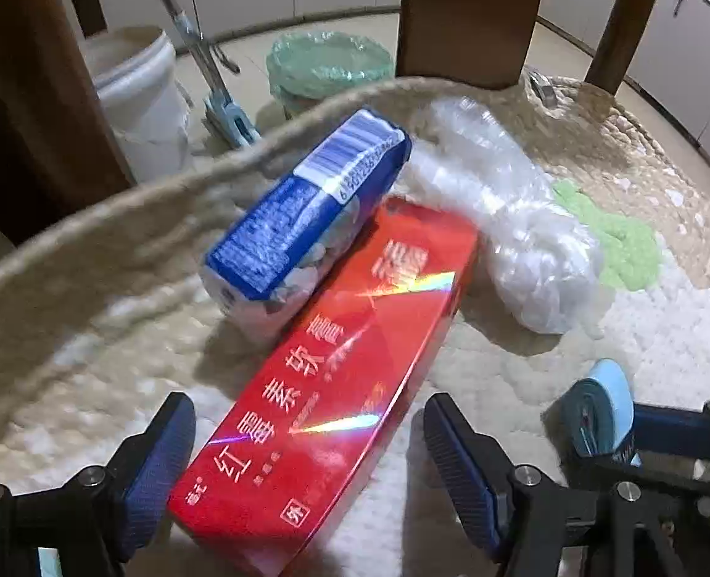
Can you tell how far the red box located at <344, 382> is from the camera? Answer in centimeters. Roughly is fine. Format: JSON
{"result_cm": 9}
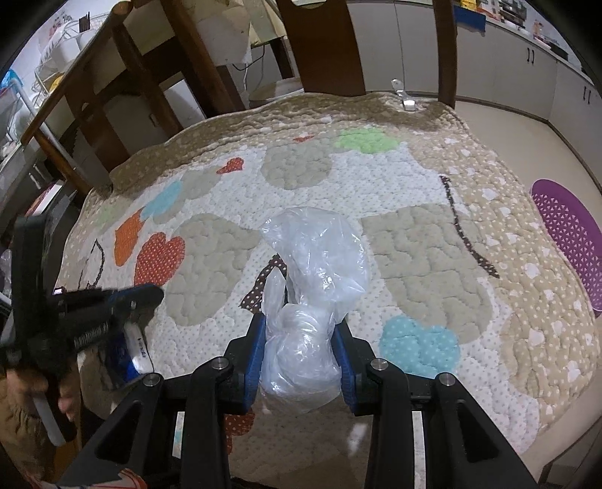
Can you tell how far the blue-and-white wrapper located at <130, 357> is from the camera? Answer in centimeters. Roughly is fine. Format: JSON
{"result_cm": 16}
